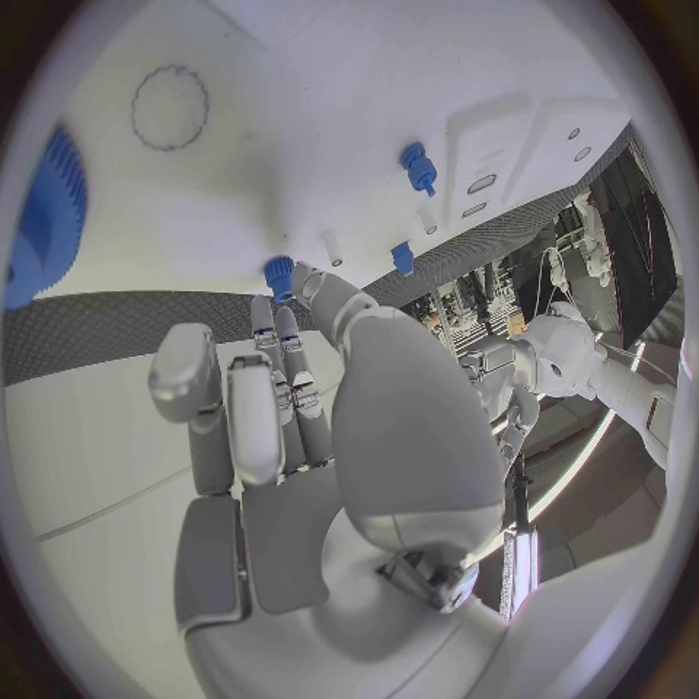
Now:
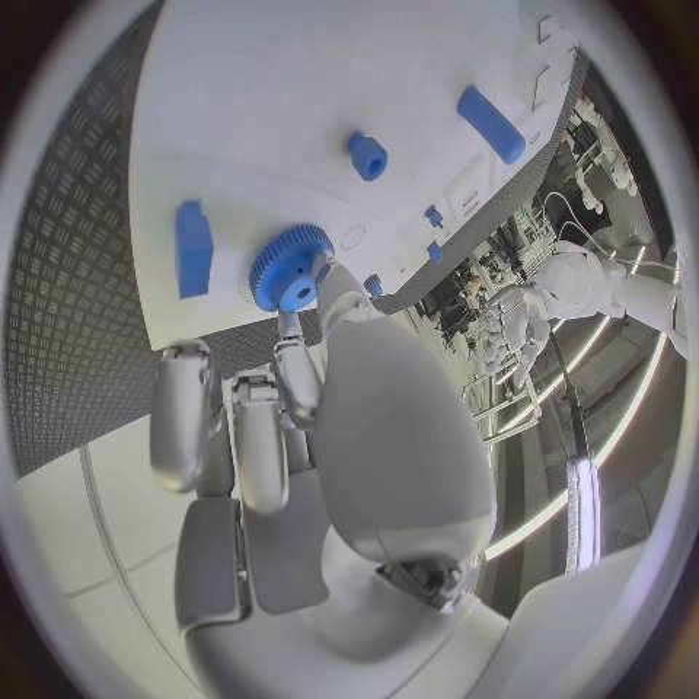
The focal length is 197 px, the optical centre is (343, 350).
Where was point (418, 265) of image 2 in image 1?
[375, 275]
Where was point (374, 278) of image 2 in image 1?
[283, 265]
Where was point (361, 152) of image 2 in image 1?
moved
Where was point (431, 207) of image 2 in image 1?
[417, 149]
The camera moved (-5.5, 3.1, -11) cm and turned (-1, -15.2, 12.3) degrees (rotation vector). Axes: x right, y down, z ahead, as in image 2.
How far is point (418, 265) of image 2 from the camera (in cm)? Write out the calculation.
Same point in image 1: (375, 275)
Lens distortion: too large to triangulate
Estimated depth: about 33.3 cm
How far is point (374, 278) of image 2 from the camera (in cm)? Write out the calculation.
Same point in image 1: (283, 265)
Lens distortion: too large to triangulate
Estimated depth: about 24.0 cm
